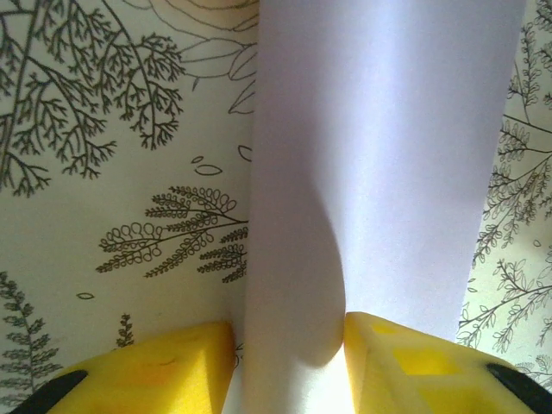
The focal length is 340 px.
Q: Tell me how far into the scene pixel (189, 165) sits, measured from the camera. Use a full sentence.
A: In this image, the depth of pixel (189, 165) is roughly 7.7 cm.
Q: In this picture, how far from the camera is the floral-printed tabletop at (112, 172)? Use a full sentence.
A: The camera depth at the floral-printed tabletop at (112, 172) is 7.1 cm.
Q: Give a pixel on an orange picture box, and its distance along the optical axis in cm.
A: The camera can't see the orange picture box from here.
